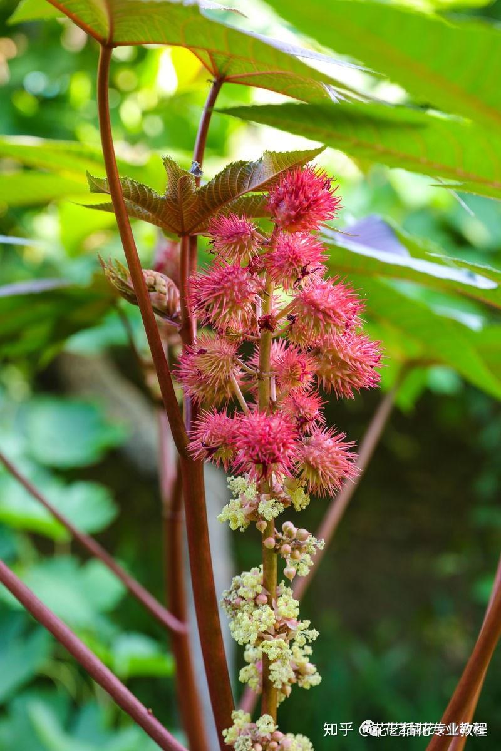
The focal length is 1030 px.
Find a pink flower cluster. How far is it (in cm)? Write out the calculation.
Position in the image: (294, 354)
Edge pixels: (273, 483), (287, 172)
Size in the image = sqrt((287 - 273)^2 + (483 - 172)^2) = 311 px
Physical size ≈ 11.5 cm
Distance from the camera = focal length * physical size / size in the image = 1030 * 11.5 / 311 = 38.1 cm
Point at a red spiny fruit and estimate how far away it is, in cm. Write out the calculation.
Position in the image: (302, 199)
Edge pixels: (270, 211), (334, 188)
Size in the image = sqrt((334 - 270)^2 + (211 - 188)^2) = 68 px
Physical size ≈ 2.5 cm
Distance from the camera = focal length * physical size / size in the image = 1030 * 2.5 / 68 = 37.9 cm
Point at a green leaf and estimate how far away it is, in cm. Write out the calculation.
Position in the image: (205, 198)
Edge pixels: (90, 207), (320, 151)
Size in the image = sqrt((320 - 90)^2 + (207 - 151)^2) = 237 px
Physical size ≈ 9.0 cm
Distance from the camera = focal length * physical size / size in the image = 1030 * 9.0 / 237 = 39.1 cm
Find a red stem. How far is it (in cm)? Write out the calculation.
Position in the image: (134, 255)
Edge pixels: (101, 47), (181, 453)
Size in the image = sqrt((181 - 101)^2 + (453 - 47)^2) = 414 px
Physical size ≈ 15.5 cm
Distance from the camera = focal length * physical size / size in the image = 1030 * 15.5 / 414 = 38.6 cm
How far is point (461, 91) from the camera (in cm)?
36.4
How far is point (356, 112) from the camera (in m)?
0.387
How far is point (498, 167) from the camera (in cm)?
41.4
